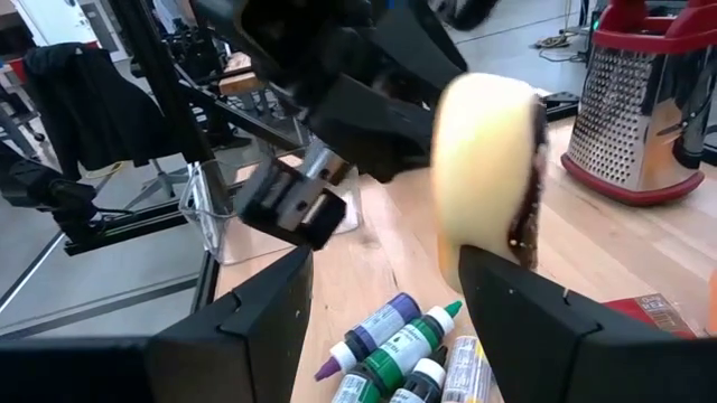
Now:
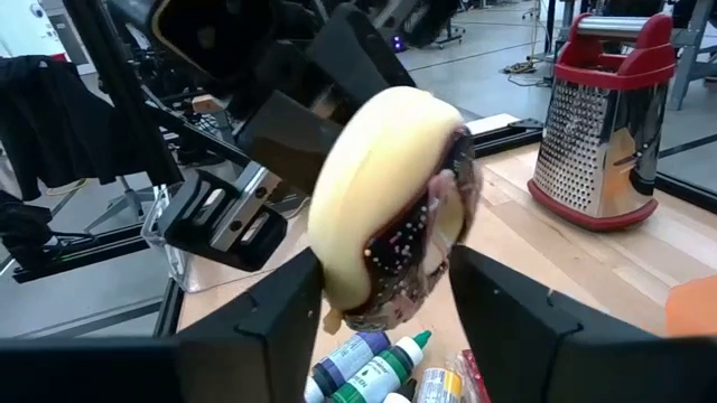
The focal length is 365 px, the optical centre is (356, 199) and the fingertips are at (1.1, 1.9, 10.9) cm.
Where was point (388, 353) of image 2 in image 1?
[419, 321]
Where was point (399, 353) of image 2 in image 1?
[430, 321]
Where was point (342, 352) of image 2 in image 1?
[373, 320]
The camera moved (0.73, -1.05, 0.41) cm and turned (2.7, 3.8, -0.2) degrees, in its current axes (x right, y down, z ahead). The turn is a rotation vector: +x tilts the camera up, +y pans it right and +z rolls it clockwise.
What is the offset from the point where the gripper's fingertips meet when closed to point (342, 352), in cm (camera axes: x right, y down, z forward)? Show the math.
Match in image 1: (373, 320)
Lens distortion: small, but there's too little parallax to triangulate reliably
Estimated depth ≈ 34.2 cm
Right of the camera = (x − centre x) × depth / focal length = (342 − 356) × 34.2 / 365 = -1.3 cm
Down from the camera = (y − centre y) × depth / focal length = (352 − 199) × 34.2 / 365 = 14.3 cm
Offset = (right, down, depth) − fingertips = (-1.3, 14.3, 34.2) − (1.1, 1.9, 10.9) = (-2.4, 12.4, 23.3) cm
Would the fingertips close on that exact spot? no
